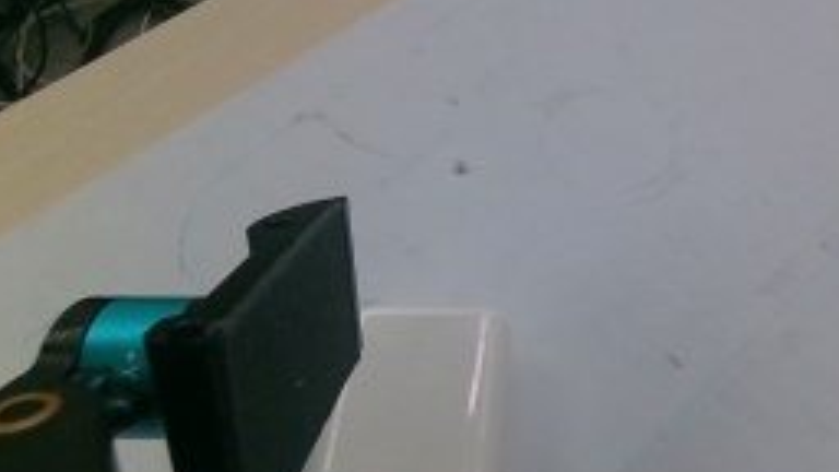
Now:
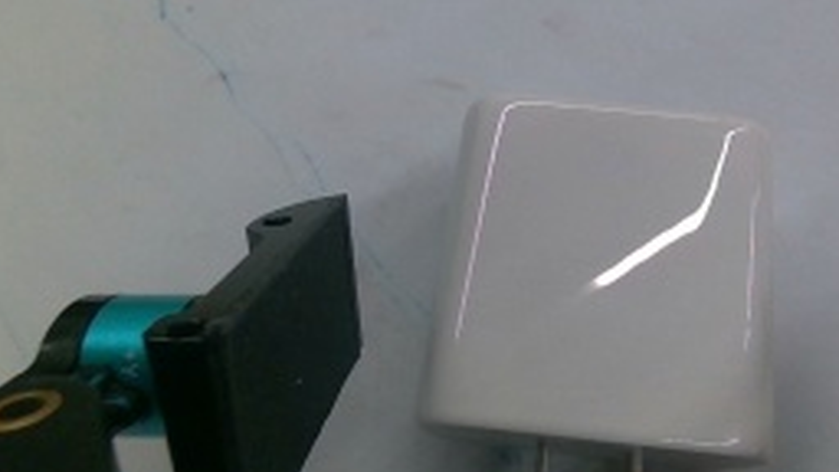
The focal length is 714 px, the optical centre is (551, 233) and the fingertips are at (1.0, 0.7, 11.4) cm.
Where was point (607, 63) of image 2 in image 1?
[444, 274]
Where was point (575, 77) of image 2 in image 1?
[424, 284]
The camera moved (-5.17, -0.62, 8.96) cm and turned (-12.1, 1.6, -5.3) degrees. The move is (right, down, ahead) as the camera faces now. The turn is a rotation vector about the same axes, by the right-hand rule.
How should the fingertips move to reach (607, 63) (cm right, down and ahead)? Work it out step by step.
Same point in image 1: (444, 274)
Lens distortion: small
Without the rotation = (444, 274) rotated by (12.1, -1.6, 5.3) degrees = (426, 111)
Parallax in x = 426 − 607 = -181 px
Pixels from centre = 426 − 551 = -125 px
Depth = (focal length × move right − pixels from centre × move ahead) ÷ parallax = (714 × (-5.17) − (-125) × 8.96) ÷ (-181) = (-3691.38 − (-1120)) ÷ (-181) = -2571.38 ÷ (-181) = 14.2 cm
Right of the camera = (x − centre x) × depth ÷ focal length = (607 − 551) × 14.2 ÷ 714 = 1.1 cm
Down from the camera = (y − centre y) × depth ÷ focal length = (63 − 233) × 14.2 ÷ 714 = -3.4 cm
Offset = (right, down, depth) − fingertips = (1.1, -3.4, 14.2) − (1.0, 0.7, 11.4) = (0.1, -4.1, 2.8) cm
Between the fingers? no
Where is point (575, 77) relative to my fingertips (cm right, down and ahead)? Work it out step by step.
Same point in image 1: (424, 284)
Lens distortion: small
Without the rotation = (424, 284) rotated by (12.1, -1.6, 5.3) degrees = (405, 119)
Parallax in x = 405 − 575 = -170 px
Pixels from centre = 405 − 551 = -146 px
Depth = (focal length × move right − pixels from centre × move ahead) ÷ parallax = (714 × (-5.17) − (-146) × 8.96) ÷ (-170) = (-3691.38 − (-1308.16)) ÷ (-170) = -2383.22 ÷ (-170) = 14.0 cm
Right of the camera = (x − centre x) × depth ÷ focal length = (575 − 551) × 14.0 ÷ 714 = 0.5 cm
Down from the camera = (y − centre y) × depth ÷ focal length = (77 − 233) × 14.0 ÷ 714 = -3.1 cm
Offset = (right, down, depth) − fingertips = (0.5, -3.1, 14.0) − (1.0, 0.7, 11.4) = (-0.5, -3.8, 2.6) cm
Between the fingers? no
